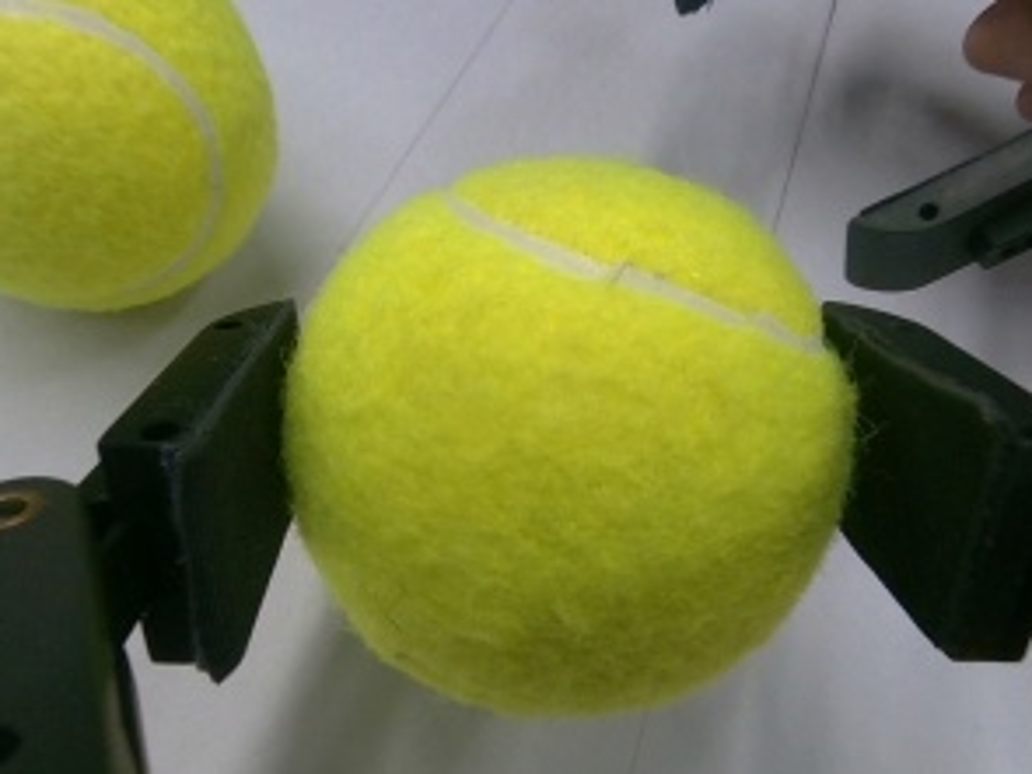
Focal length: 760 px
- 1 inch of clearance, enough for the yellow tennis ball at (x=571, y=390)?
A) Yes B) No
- B
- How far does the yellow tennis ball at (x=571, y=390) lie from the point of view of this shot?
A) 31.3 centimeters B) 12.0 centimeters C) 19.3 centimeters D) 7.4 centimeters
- D
